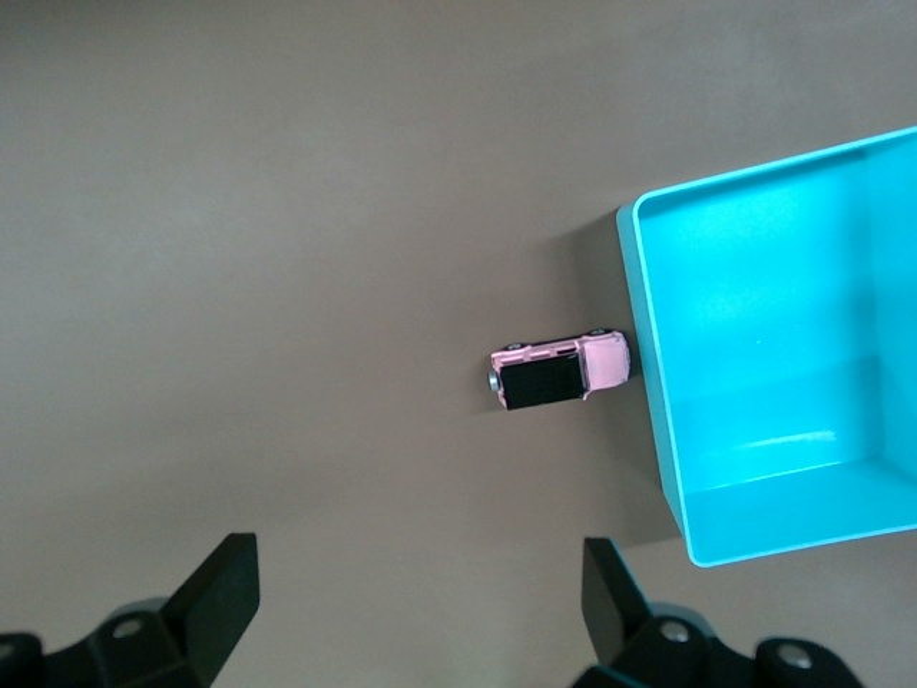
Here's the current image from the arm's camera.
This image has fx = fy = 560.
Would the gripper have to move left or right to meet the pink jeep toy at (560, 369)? right
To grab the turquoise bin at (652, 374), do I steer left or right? right
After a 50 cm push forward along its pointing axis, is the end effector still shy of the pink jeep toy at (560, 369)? no
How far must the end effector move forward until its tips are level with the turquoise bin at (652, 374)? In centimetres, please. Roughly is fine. 32 cm
